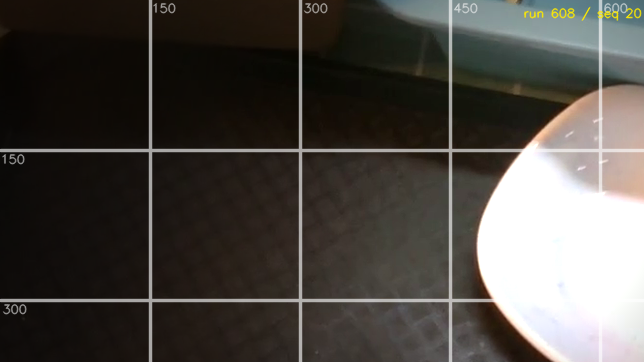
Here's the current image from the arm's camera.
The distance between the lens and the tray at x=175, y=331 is 15.2 inches.
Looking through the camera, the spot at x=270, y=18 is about 15.1 inches away.
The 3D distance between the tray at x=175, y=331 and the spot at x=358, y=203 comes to 3.8 inches.
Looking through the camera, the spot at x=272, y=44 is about 16.3 inches away.
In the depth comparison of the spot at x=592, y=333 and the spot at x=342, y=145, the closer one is the spot at x=592, y=333.
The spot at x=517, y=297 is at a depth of 13.4 inches.
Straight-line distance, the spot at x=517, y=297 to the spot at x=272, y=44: 6.4 inches.
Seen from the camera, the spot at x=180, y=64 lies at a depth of 17.3 inches.
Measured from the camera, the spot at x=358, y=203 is 15.5 inches away.
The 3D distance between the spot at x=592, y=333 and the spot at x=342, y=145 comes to 5.6 inches.
